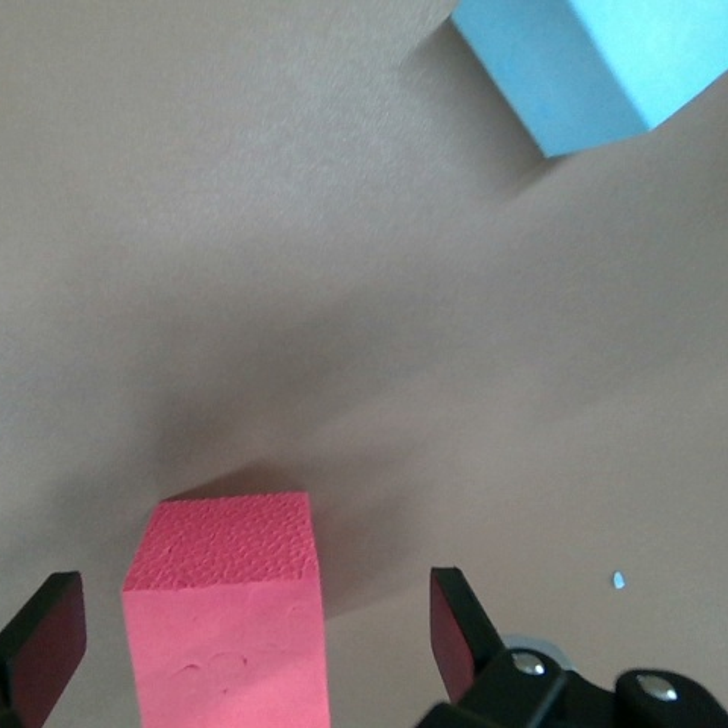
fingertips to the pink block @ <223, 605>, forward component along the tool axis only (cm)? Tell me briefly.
1.2 centimetres or so.
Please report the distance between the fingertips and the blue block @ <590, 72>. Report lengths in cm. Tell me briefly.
My estimate: 16.4 centimetres.
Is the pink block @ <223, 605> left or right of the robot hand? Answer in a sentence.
It's left for the pink block @ <223, 605>.
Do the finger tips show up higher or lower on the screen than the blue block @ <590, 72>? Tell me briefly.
The finger tips are lower in the picture.
